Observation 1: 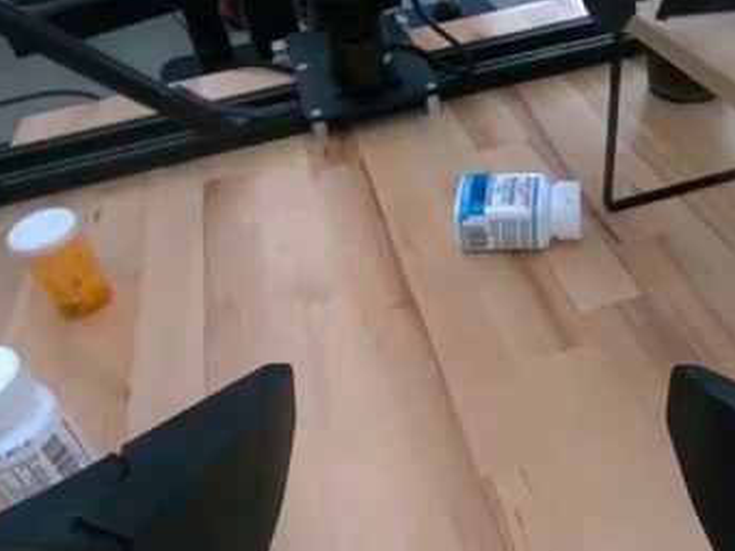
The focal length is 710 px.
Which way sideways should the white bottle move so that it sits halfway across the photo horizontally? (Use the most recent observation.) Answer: left
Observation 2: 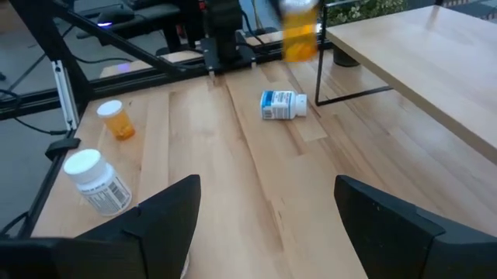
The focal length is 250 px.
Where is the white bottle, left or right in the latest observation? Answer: left
